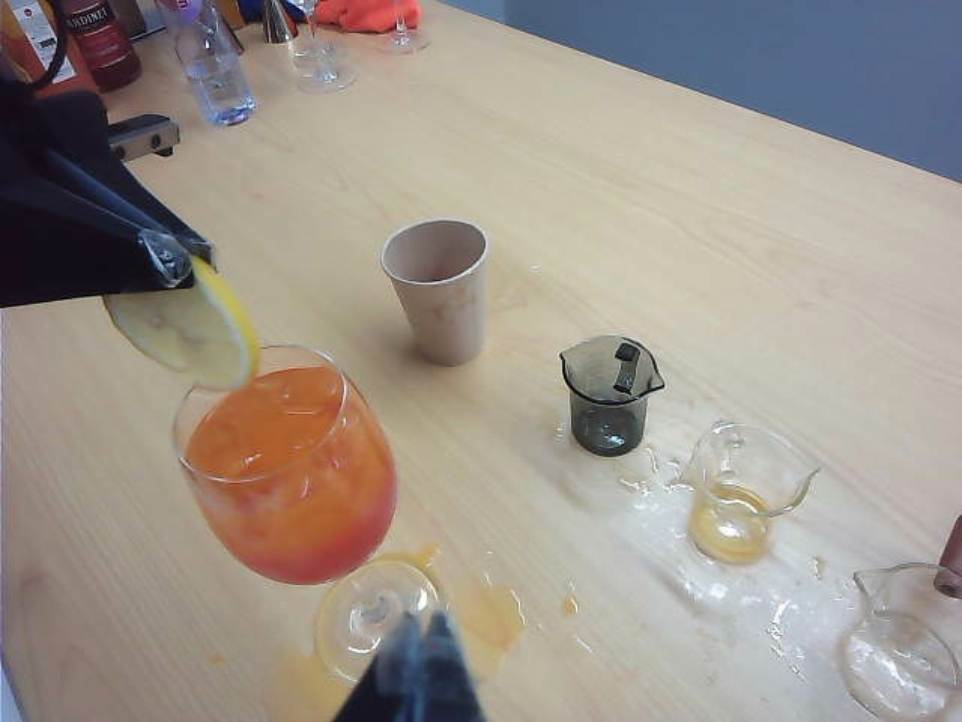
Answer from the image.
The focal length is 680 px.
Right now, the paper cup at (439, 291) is 377 millimetres from the gripper tips.
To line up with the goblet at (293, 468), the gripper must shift left.
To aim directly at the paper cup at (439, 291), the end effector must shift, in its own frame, down.
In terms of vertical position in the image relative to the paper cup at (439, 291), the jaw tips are further down.
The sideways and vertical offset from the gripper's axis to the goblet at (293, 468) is 64 millimetres left and 79 millimetres down.
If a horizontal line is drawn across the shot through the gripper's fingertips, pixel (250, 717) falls below it.
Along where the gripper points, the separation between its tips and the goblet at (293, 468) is 124 millimetres.
